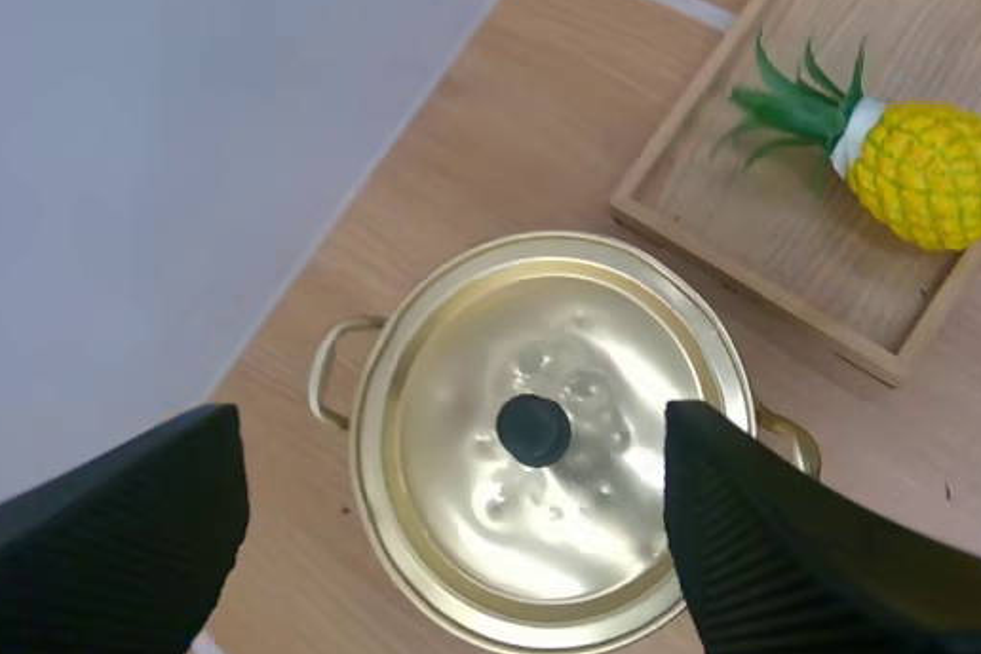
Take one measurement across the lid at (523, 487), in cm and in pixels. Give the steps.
Physical size ≈ 17.1 cm
Endpoints: (463, 635), (623, 244)
Size in pixels = √((623 - 463)² + (635 - 244)²) = 422 px
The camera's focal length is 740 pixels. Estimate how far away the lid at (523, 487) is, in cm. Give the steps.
Distance = focal length · physical size / size in pixels = 740 · 17.1 / 422 = 30.0 cm
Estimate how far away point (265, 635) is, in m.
0.389
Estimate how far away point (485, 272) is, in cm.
33.0
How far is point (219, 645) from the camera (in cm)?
39.4
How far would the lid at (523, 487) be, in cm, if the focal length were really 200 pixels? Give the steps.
Distance = focal length · physical size / size in pixels = 200 · 17.1 / 422 = 8.1 cm
